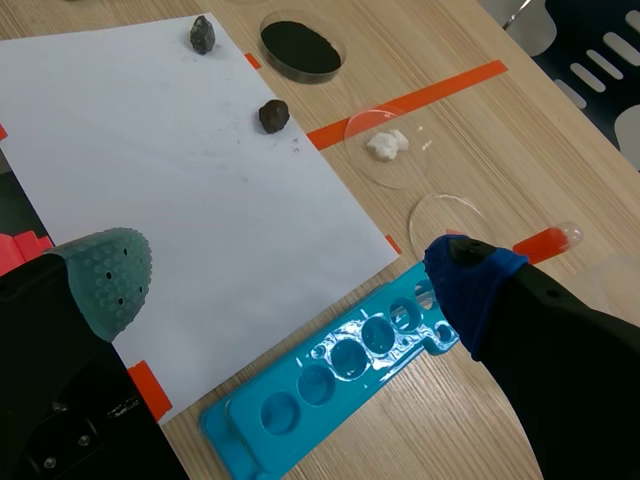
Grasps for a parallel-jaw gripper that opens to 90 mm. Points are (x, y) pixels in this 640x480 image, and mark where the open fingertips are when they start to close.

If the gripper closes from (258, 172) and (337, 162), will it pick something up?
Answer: No

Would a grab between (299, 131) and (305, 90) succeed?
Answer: No

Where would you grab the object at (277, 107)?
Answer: [[247, 111], [297, 129]]

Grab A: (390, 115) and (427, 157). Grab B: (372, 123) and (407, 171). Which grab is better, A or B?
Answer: B

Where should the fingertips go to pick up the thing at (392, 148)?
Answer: [[369, 128], [405, 163]]

